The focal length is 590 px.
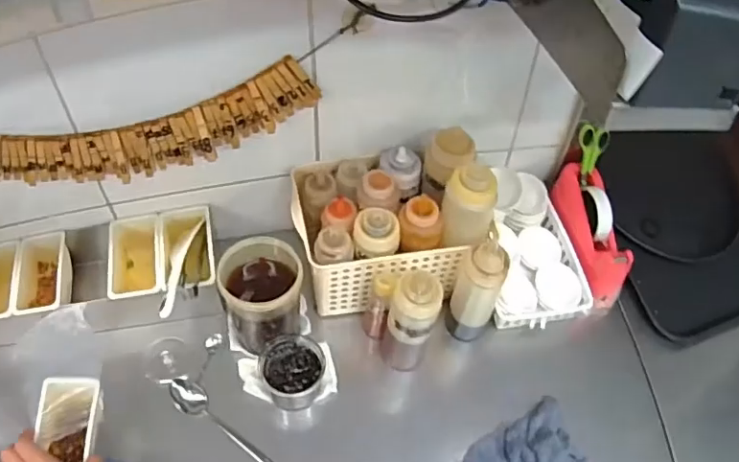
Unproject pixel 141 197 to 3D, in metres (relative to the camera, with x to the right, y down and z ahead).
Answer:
(-0.324, -0.053, 0.807)

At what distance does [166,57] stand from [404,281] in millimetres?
369

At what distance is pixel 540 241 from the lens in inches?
35.07

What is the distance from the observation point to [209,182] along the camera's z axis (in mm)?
828

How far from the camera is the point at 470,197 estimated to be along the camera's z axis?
28.06 inches

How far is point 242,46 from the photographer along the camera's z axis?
64.2 centimetres

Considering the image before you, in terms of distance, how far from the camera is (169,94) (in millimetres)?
658

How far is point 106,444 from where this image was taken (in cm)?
72.4

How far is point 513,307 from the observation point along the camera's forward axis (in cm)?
82.5

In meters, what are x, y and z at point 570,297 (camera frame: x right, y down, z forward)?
(0.306, 0.087, 0.850)

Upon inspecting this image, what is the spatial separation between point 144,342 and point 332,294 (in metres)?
0.27

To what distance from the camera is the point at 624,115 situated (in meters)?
0.49

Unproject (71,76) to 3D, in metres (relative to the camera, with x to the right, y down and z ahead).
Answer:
(-0.324, -0.188, 0.596)

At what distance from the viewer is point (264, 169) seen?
33.36 inches
